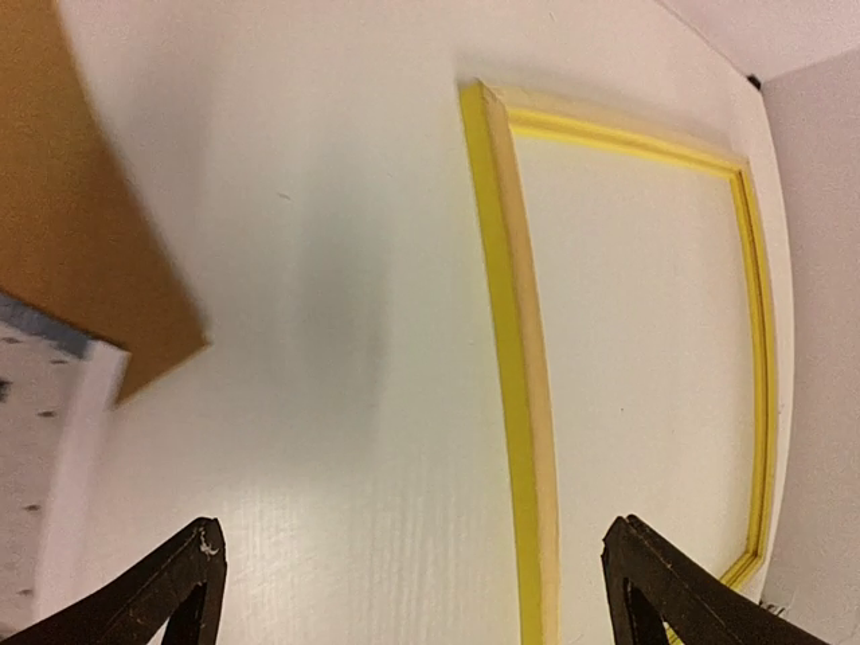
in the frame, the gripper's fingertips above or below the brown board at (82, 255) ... below
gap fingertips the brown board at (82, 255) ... 6.1 inches
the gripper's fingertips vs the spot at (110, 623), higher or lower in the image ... higher
